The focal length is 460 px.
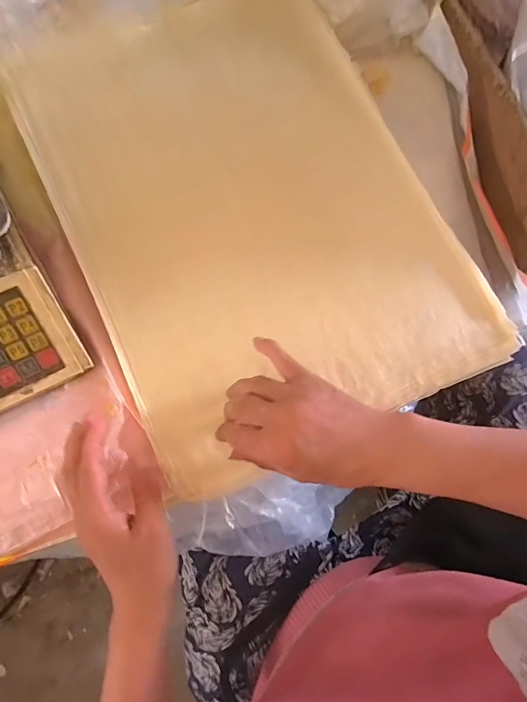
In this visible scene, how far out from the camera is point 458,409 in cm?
53.4

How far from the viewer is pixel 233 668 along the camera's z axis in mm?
402

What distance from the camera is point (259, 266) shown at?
0.43 metres

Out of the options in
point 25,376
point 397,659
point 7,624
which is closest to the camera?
point 397,659

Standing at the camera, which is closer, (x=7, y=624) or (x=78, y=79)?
(x=78, y=79)

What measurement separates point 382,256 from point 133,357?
0.25 metres

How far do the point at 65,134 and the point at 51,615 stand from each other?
0.80 meters

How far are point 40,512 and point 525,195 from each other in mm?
541

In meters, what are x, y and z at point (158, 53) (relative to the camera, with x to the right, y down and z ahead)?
(-0.110, -0.307, 0.503)

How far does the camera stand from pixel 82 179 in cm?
45.7

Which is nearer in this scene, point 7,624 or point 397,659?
point 397,659

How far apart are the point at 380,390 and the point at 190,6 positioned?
18.57 inches

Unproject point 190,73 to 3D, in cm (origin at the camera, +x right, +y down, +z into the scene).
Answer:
(-7.5, -28.2, 49.5)

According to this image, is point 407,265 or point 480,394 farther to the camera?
point 480,394

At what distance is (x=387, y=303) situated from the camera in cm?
42.2

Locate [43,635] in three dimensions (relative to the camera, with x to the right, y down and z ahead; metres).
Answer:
(-0.401, 0.521, 0.779)

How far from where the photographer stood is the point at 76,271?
0.44 meters

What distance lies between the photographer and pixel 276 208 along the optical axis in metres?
0.45

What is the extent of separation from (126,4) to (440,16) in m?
0.34

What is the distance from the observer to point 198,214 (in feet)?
1.46

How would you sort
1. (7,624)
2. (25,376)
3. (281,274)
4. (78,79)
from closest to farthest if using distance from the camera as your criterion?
(25,376), (281,274), (78,79), (7,624)

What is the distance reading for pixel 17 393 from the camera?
385mm

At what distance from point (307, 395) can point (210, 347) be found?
0.13 meters
